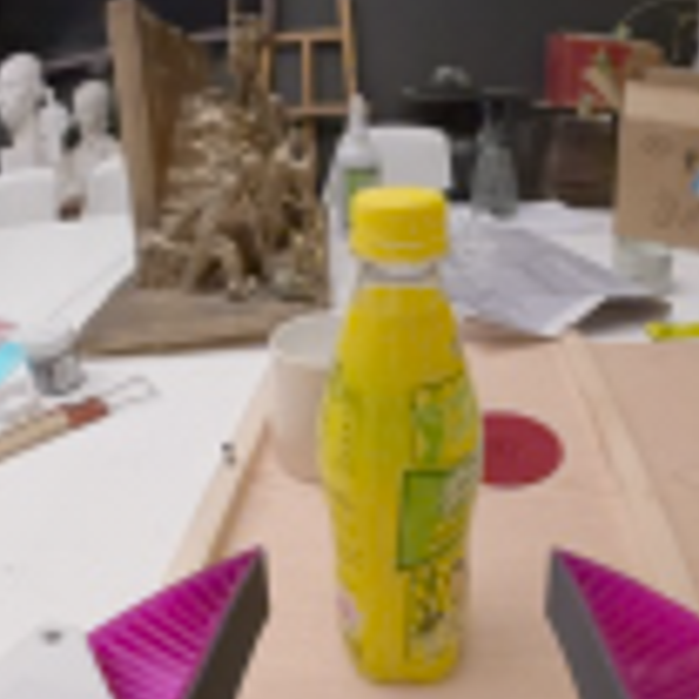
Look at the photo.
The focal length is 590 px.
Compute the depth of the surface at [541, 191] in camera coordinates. 2.280 m
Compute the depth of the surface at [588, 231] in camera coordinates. 0.960 m
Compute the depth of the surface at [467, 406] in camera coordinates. 0.198 m
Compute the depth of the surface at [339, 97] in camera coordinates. 2.412 m
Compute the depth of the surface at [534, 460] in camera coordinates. 0.407 m
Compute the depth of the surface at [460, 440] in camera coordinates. 0.195 m
